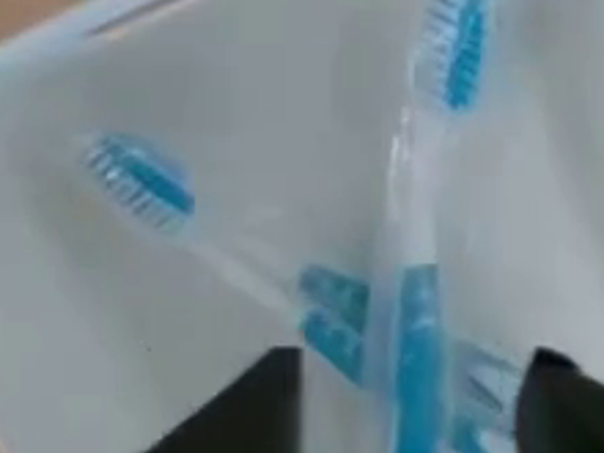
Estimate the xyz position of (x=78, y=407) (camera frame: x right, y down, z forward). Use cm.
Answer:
(-5.9, 4.8, 23.7)

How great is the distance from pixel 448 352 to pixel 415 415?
1.8 cm

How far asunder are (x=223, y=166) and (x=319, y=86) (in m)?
0.031

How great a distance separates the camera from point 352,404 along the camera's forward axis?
0.760ft

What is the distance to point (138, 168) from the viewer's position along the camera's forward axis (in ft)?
0.721

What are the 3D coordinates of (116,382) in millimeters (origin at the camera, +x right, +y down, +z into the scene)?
(-48, 41, 235)

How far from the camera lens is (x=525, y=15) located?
0.693ft

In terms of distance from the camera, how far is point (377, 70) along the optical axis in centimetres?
21.6

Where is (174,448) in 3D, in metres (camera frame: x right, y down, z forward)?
(-0.011, 0.019, 0.077)

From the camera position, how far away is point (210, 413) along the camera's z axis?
86 mm

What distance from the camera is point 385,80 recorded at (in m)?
0.217

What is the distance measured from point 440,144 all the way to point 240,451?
155 mm

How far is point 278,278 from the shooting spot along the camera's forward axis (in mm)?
227

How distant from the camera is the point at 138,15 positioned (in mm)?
213

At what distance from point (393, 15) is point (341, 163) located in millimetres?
38

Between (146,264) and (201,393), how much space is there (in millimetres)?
37

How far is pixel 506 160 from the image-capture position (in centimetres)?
22.2

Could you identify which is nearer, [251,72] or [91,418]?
[251,72]

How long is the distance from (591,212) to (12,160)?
0.472 feet
